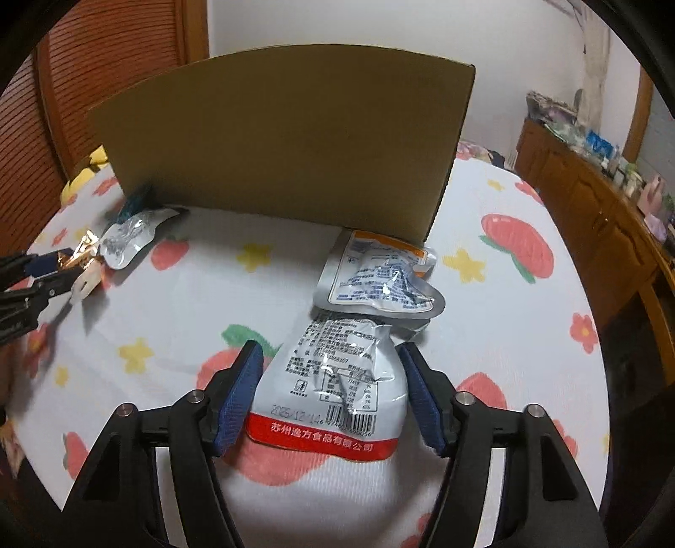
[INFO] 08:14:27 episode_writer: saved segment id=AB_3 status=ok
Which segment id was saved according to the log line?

AB_3

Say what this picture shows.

It shows two grippers at a table with a fruit-patterned cloth, where shiny printed packets lie in front of a large piece of brown cardboard.

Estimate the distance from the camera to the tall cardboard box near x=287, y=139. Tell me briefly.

5.3 inches or so.

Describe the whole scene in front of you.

A round table is covered with a white cloth patterned with strawberries, yellow stars and flowers. A large piece of brown cardboard stands on it, with shiny printed packets in front, one of them between the dark gripper fingers in the foreground. Another gripper reaches in from the left, and a wooden cabinet with assorted items on top stands in the background on the right.

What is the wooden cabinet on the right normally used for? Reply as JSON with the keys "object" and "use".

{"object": "wooden cabinet", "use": "storing household items"}

